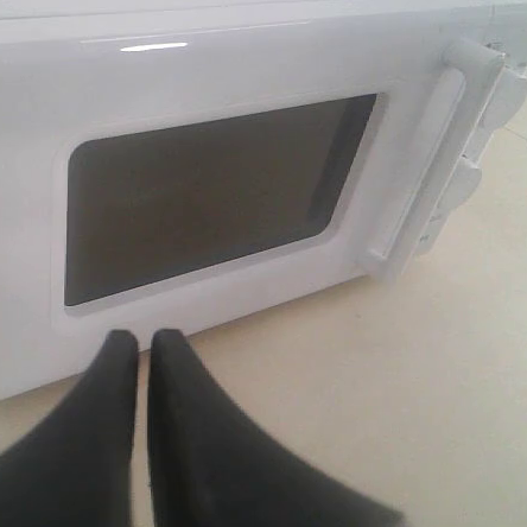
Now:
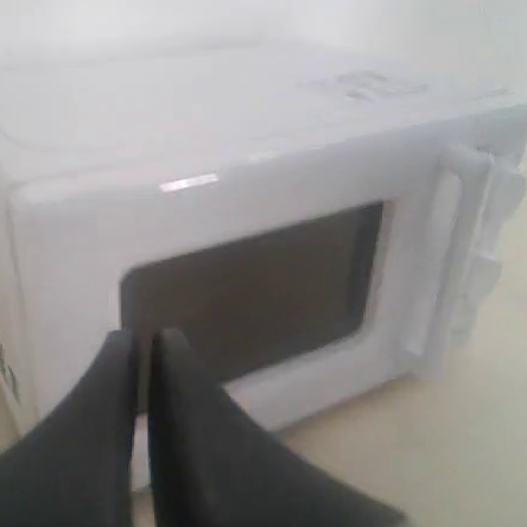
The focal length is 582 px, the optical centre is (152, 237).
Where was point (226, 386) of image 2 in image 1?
[177, 279]
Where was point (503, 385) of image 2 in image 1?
[457, 295]
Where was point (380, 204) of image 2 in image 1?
[372, 95]
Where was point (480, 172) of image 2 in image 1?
[488, 68]
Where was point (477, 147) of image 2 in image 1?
[488, 39]
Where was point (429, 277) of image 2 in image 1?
[406, 180]
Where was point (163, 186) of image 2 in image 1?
[123, 49]
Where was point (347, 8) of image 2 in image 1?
out of view
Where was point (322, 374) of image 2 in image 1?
[279, 273]
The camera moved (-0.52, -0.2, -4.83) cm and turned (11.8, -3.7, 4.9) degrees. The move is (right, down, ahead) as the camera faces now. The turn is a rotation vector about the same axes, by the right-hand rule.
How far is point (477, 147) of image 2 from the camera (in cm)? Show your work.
Same point in image 1: (488, 39)
Lens distortion: small
With the camera's turn undone = (488, 39) rotated by (-11.8, 3.7, -4.9) degrees = (508, 132)
Disparity in x = 508 - 477 = 31 px
Pixels from centre = 508 - 152 = 356 px
Depth = (focal length * move right - pixels from centre * move ahead) / disparity = (582 * (-0.52) - 356 * (-4.83)) / 31 = (-302.64 - (-1719.48)) / 31 = 1416.84 / 31 = 45.7 cm
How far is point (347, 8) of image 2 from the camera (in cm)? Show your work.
Same point in image 1: out of view, so can't triangulate
Depth ~ 77.4 cm
